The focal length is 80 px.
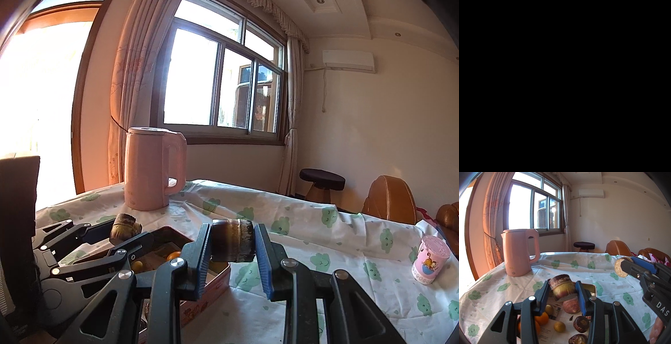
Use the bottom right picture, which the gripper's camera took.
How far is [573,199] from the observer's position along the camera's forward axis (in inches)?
80.95

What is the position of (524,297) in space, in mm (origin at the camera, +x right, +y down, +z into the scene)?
(-123, 111, 219)

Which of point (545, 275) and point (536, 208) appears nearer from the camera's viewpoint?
point (545, 275)

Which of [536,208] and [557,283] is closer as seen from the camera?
[557,283]

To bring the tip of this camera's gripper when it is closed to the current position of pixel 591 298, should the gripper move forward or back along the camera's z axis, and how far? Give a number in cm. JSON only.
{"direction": "back", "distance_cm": 5.4}

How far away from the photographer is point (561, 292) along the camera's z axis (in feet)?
0.300

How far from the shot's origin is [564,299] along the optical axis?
0.096 metres

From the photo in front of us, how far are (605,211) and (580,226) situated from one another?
38.64 inches

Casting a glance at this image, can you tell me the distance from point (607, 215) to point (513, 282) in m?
2.682

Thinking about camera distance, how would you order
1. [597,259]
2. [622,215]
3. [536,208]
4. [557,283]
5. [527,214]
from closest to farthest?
1. [557,283]
2. [597,259]
3. [527,214]
4. [536,208]
5. [622,215]

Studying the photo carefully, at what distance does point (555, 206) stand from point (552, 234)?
0.907 metres

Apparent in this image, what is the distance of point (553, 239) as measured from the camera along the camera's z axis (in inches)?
74.88

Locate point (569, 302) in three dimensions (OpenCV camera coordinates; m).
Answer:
(0.015, 0.091, 0.168)

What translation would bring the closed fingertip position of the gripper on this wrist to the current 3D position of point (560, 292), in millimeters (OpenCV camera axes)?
(-2, 1, -39)

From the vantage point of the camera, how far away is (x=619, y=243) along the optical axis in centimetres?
120.4

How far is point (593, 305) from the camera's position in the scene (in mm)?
69

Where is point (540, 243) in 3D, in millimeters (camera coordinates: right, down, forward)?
(-427, -369, 1515)

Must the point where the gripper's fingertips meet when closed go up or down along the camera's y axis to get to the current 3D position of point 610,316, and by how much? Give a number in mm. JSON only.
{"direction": "down", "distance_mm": 18}

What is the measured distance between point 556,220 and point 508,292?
219.5cm

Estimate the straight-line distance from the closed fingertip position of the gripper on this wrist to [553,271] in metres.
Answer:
0.244

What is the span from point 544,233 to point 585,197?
1.886 m

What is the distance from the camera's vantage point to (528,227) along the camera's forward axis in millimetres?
1275

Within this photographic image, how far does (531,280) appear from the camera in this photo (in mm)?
306

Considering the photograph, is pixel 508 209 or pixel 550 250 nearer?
pixel 508 209

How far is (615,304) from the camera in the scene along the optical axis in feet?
0.199

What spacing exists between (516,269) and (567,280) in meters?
0.309

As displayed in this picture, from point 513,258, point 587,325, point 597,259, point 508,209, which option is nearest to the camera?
point 587,325
